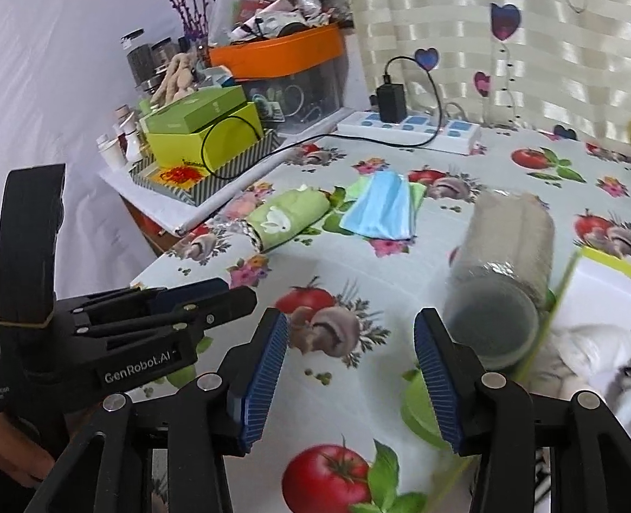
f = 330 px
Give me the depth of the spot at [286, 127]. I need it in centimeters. 67.9 cm
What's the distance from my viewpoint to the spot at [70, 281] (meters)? 0.982 m
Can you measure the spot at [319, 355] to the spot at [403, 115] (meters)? 0.451 m
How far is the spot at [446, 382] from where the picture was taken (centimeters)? 8.1 cm
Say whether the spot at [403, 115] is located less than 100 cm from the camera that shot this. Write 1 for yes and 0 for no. 1
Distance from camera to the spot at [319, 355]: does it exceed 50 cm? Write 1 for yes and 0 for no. 0
